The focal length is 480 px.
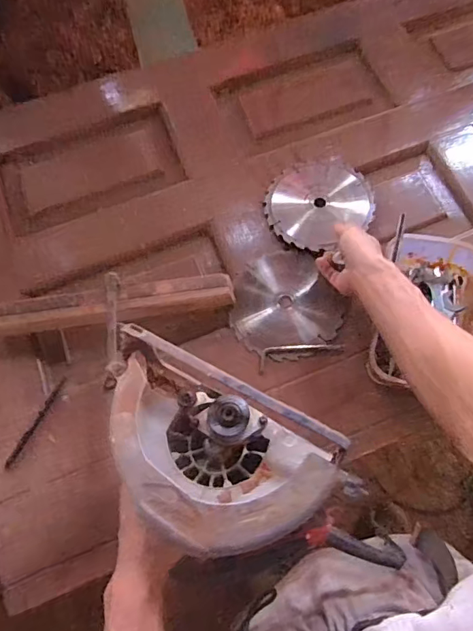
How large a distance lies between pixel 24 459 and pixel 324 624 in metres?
0.42

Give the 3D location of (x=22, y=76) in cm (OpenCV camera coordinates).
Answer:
(-48.3, -54.7, 117.2)

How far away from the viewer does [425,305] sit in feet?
1.63

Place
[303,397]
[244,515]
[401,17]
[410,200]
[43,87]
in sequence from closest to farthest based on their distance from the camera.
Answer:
[244,515]
[303,397]
[410,200]
[401,17]
[43,87]

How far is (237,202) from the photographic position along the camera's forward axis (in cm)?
76.2

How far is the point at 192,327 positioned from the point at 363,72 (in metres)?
0.54

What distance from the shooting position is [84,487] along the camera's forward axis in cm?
63.7

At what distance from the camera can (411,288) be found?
1.694 feet

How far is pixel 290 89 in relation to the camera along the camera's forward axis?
0.81 metres

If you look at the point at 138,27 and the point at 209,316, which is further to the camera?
the point at 138,27

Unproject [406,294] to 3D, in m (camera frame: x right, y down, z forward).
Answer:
(0.187, -0.023, 0.510)

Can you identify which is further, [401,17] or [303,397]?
[401,17]

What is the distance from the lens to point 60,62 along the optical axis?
1.17 metres

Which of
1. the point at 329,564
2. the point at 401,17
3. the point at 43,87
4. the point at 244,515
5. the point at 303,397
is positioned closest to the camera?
the point at 244,515

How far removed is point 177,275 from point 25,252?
0.763 feet

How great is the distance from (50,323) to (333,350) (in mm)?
380

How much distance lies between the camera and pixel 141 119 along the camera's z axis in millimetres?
838

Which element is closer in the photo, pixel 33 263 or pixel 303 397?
pixel 303 397

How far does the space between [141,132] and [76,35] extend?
51.3 cm

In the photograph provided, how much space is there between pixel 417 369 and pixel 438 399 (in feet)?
0.12

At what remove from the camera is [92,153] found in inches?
32.98

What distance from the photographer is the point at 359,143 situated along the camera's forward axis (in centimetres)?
75.1

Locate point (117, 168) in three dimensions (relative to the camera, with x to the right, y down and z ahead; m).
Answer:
(-0.190, -0.240, 0.818)
